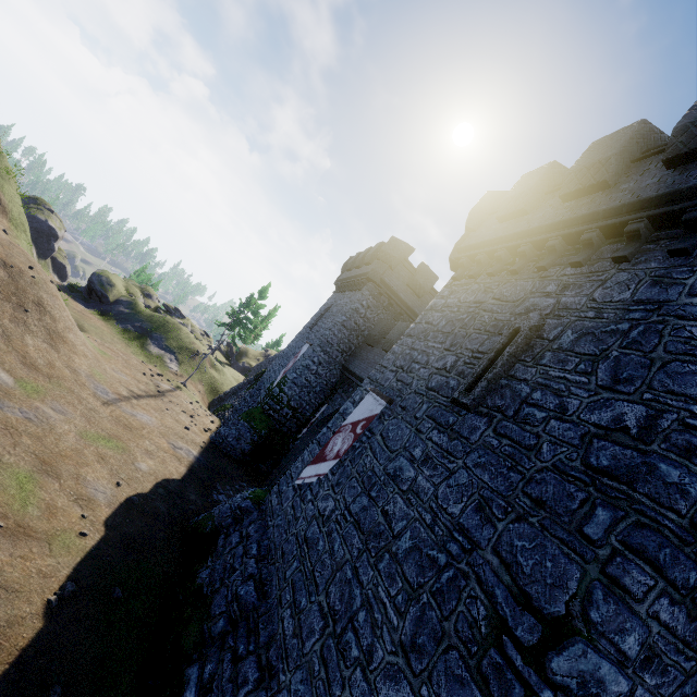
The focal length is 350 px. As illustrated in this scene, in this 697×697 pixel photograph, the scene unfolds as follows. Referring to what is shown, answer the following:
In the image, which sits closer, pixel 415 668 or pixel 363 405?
pixel 415 668

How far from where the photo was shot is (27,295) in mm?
16047

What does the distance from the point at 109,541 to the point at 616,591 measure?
11.7m

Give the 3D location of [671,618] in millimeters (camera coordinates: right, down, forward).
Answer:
(3663, 3057, 3953)

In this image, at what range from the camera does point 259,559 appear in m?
9.60

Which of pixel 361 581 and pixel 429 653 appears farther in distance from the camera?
pixel 361 581

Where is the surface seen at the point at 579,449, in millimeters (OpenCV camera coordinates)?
(3396, 1478, 5113)

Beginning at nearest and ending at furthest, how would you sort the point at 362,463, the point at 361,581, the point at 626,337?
the point at 626,337
the point at 361,581
the point at 362,463

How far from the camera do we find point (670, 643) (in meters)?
4.00

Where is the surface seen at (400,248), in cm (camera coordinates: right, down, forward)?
(333, -642, 2245)

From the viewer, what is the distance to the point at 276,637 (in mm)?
7219

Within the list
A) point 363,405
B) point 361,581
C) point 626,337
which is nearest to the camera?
point 626,337

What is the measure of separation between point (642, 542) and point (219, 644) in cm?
861

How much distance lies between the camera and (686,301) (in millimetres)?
5426

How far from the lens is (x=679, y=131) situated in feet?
22.8

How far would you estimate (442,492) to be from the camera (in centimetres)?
650

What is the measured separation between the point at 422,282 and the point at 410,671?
20671mm

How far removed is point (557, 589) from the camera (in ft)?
13.7

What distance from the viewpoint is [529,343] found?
7.47 meters

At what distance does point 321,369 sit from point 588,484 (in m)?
19.0

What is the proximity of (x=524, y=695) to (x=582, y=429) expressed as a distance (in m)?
3.38

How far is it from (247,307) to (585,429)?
151ft

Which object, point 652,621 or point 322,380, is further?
point 322,380
